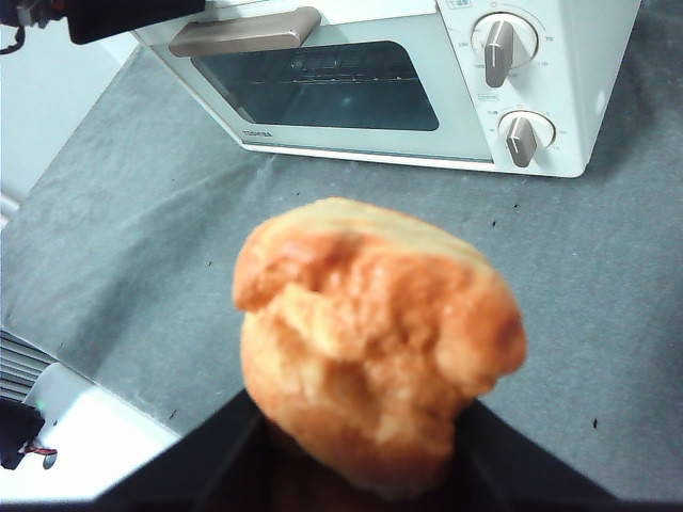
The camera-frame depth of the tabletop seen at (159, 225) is 60 cm.
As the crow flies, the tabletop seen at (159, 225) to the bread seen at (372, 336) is 58 cm.
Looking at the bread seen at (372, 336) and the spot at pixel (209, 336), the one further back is the spot at pixel (209, 336).
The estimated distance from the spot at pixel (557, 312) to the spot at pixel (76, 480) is 46 cm.
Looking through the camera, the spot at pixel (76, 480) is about 46 cm away.
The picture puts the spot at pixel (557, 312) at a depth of 34 cm.
